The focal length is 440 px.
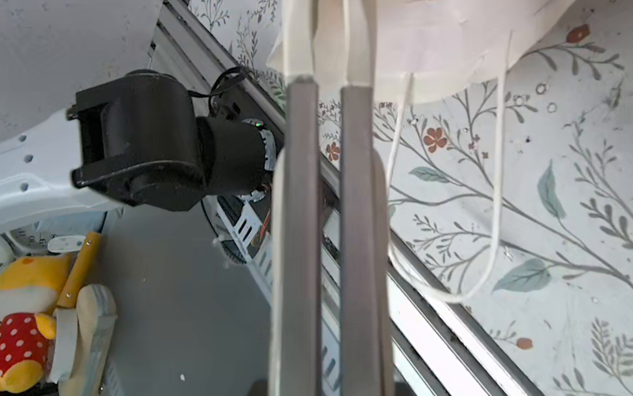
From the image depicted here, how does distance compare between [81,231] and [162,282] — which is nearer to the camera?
[162,282]

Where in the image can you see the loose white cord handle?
(497, 184)

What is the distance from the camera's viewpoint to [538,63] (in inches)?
9.06

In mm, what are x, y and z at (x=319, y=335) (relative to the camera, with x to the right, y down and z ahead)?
(1, 21, 76)

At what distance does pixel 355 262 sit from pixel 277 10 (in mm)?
371

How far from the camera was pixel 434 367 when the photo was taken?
10.97 inches

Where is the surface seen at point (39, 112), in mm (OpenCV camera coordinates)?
(-369, -110, 590)

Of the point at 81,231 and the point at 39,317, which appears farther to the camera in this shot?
the point at 81,231

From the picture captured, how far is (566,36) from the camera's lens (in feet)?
0.720

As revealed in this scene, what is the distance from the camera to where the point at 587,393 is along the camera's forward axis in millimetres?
217

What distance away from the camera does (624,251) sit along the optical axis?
20.3 centimetres

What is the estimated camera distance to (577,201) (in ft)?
0.715

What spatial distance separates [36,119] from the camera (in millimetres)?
593

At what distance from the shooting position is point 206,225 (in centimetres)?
48.6

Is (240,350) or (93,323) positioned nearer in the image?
(240,350)

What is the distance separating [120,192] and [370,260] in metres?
0.275

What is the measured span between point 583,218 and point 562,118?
0.161 ft

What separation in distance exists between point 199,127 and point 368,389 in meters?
0.309
